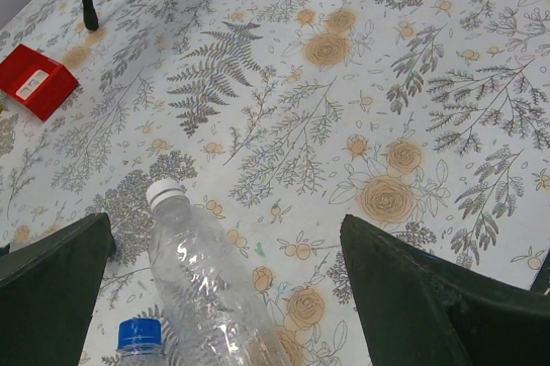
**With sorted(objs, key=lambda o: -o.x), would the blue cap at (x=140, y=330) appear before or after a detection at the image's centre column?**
After.

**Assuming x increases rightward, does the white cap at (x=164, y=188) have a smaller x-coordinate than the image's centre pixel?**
Yes.

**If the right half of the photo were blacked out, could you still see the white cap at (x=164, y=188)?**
Yes.

